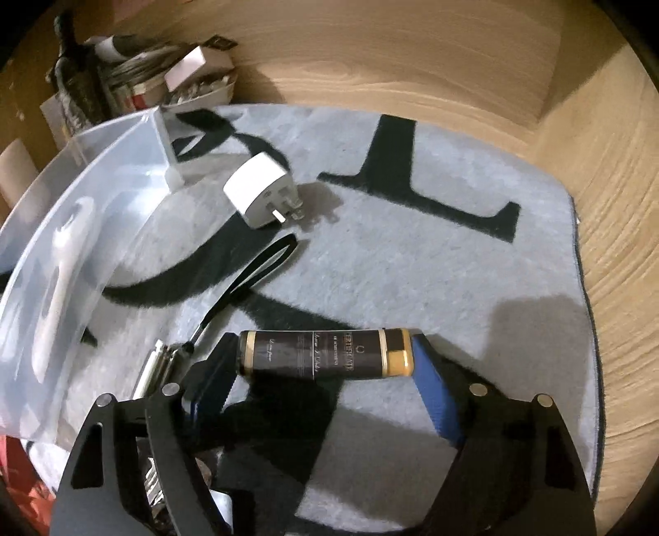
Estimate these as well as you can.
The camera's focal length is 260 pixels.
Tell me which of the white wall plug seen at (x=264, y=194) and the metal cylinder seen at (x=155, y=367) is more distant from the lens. The farther one is the white wall plug.
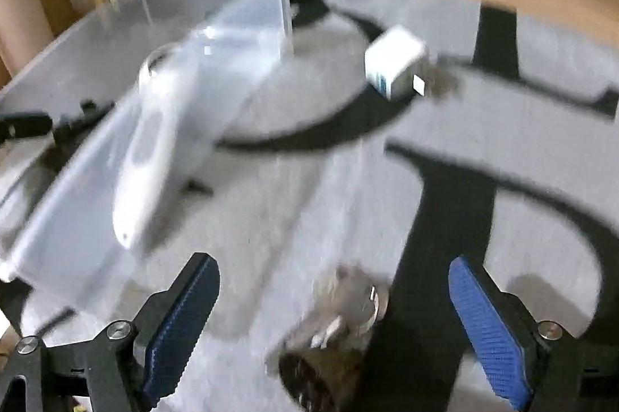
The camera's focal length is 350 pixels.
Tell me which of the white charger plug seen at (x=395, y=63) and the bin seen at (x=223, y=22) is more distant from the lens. The farther one is the white charger plug.
